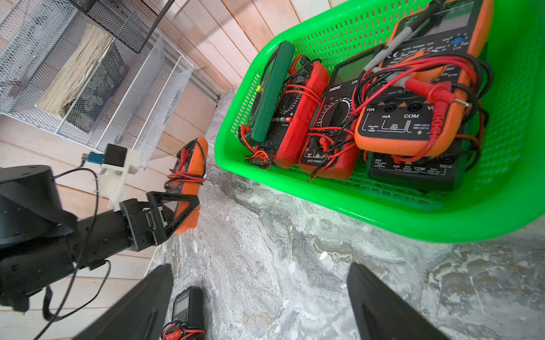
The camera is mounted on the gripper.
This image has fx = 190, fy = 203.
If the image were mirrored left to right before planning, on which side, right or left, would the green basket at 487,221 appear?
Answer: left
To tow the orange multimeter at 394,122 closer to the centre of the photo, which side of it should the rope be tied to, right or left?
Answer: left
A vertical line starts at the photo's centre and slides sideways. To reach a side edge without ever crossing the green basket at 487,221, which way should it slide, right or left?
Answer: left
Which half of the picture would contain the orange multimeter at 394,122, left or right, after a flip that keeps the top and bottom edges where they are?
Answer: left
